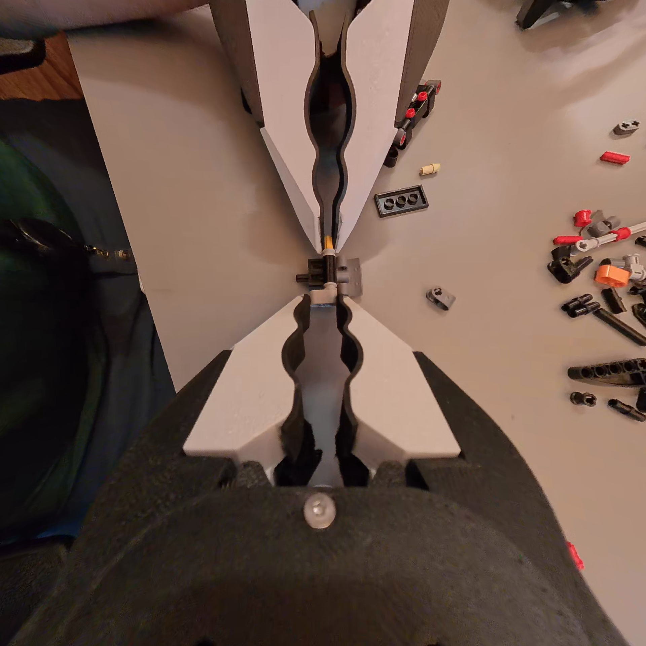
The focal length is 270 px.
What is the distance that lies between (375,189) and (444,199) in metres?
0.046

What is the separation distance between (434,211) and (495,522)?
17.2 cm

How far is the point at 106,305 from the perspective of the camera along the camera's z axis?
0.233 metres

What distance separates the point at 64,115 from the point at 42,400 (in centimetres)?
27.1

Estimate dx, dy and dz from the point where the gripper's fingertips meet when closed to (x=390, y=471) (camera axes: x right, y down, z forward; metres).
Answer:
(0.014, 0.047, -0.094)

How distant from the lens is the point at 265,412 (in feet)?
0.236

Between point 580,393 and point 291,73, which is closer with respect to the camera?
point 291,73

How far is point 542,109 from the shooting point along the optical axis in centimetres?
19.3

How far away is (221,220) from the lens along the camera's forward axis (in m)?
0.177

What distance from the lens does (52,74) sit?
0.498 metres

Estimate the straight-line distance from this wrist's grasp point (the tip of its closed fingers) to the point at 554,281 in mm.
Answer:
143

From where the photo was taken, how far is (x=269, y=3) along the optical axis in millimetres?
101

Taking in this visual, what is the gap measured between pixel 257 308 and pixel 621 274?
215 mm

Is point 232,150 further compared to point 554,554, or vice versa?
point 232,150

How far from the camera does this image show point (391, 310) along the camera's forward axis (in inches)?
6.45

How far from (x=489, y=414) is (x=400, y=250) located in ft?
0.354

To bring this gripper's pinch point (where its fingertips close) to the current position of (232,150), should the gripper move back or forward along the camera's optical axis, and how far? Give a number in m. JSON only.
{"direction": "forward", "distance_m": 0.035}

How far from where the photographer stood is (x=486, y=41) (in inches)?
8.10

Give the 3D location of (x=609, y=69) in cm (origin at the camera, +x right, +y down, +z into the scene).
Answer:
(21.1, -18.6, 19.9)

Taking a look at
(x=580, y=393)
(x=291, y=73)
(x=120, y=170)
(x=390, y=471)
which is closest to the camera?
(x=390, y=471)

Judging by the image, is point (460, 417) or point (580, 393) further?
point (580, 393)

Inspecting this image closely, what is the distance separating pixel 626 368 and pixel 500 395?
0.071 meters

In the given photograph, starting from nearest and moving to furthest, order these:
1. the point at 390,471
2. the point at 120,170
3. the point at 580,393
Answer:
1. the point at 390,471
2. the point at 580,393
3. the point at 120,170

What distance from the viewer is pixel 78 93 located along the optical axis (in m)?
0.525

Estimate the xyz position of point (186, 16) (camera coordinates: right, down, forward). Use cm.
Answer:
(-10.7, -24.0, 21.2)

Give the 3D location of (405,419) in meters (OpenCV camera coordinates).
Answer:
(0.021, 0.025, 0.071)

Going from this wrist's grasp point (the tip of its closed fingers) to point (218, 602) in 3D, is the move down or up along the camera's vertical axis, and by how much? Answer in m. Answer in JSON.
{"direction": "down", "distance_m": 0.055}
